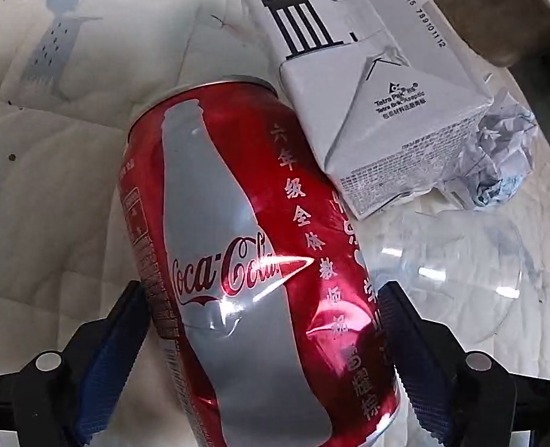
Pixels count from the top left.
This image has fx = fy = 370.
distance the spot at (535, 93) and the spot at (506, 321)
(a) 13.2 inches (b) 7.4 inches (c) 23.6 inches
a
Camera-to-spot at (217, 354) range?
(a) 0.8 inches (b) 0.4 inches (c) 1.6 inches (d) 3.2 inches
d
am i right that the spot at (535, 93) is further from camera than the spot at (59, 148)
(a) Yes (b) No
a
Work out how far the spot at (506, 321) is from the camera's viewpoint.
(a) 8.1 inches (b) 13.7 inches
a
I'd like to know how much farther the spot at (153, 96) is than the spot at (198, 252) from where the camera is.
(a) 7.0 inches (b) 2.5 inches (c) 5.0 inches (d) 3.5 inches
b
Estimate the distance from the camera to the spot at (460, 185).
(a) 4.0 inches (b) 5.8 inches
b
